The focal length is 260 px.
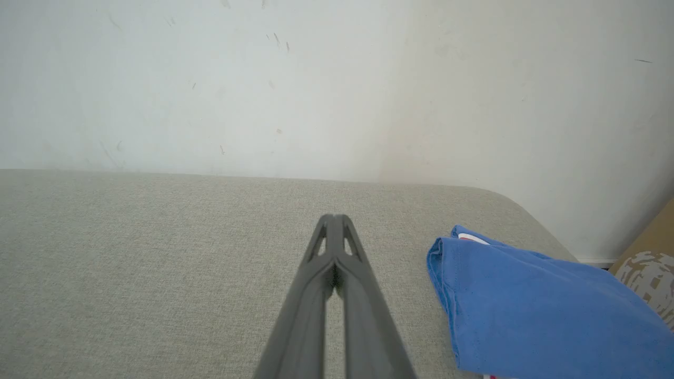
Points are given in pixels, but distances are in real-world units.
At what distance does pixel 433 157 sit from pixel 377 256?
1.109 feet

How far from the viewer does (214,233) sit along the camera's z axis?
0.295 m

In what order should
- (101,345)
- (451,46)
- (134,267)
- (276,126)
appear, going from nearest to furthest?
1. (101,345)
2. (134,267)
3. (451,46)
4. (276,126)

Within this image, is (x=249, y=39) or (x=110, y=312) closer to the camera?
(x=110, y=312)

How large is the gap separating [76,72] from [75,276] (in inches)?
17.81

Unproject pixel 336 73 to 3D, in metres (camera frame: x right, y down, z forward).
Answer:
(0.002, -0.204, 0.460)

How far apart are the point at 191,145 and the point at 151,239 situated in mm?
316

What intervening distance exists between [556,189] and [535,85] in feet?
0.867

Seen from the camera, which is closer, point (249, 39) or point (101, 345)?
point (101, 345)

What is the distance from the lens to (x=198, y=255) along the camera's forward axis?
0.264 metres

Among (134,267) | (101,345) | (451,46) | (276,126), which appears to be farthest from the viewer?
(276,126)

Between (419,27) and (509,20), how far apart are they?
14.6cm

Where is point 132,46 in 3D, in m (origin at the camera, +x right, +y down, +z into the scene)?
(-0.355, -0.252, 0.442)

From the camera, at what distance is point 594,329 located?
0.189m

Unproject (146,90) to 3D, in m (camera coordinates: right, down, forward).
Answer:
(-0.359, -0.186, 0.484)

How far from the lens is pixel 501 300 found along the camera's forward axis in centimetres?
21.8

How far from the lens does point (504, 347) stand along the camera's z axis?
0.185 meters

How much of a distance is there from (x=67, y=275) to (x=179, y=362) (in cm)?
16.1

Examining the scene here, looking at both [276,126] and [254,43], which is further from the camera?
[276,126]

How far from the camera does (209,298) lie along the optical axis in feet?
0.732

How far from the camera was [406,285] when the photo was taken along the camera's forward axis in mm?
252

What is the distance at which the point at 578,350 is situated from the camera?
0.180m

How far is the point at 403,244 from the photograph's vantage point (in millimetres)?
303
